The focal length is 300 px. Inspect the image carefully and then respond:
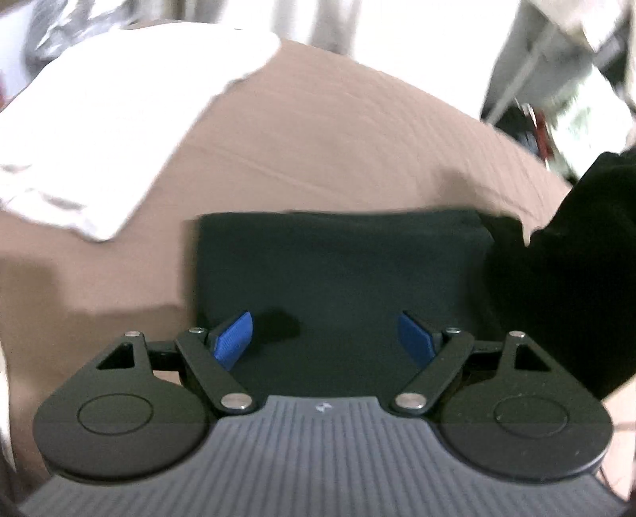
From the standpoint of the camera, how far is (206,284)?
0.679ft

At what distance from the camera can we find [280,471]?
42mm

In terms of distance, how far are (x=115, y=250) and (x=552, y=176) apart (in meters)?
1.015

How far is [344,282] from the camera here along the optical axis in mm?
240

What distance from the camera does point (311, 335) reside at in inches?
8.30

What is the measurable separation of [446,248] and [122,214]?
301 mm

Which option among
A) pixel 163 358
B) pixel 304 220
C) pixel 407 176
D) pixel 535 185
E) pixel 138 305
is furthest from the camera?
pixel 535 185

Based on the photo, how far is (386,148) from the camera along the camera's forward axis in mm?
380

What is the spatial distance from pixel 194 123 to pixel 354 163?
19.2 centimetres

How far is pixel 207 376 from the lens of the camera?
0.073 m

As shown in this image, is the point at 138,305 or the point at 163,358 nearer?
the point at 163,358

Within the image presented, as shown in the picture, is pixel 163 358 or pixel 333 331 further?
pixel 333 331

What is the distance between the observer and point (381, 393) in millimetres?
202

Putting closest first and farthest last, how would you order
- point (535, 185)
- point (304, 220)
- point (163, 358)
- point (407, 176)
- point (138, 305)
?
point (163, 358) → point (138, 305) → point (304, 220) → point (407, 176) → point (535, 185)

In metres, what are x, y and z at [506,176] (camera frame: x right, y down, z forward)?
(0.373, -0.163, 0.501)

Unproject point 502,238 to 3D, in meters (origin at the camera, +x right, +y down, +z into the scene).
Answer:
(0.212, -0.023, 0.301)

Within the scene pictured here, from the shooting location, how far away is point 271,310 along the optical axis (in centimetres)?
21.2

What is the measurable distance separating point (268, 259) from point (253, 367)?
0.277 ft

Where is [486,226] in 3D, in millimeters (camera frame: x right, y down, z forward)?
(194, -37, 309)

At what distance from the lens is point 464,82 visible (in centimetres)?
67.9

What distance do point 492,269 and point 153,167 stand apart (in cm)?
36.0

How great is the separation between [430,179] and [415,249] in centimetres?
15.9

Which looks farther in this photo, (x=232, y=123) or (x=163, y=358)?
(x=232, y=123)
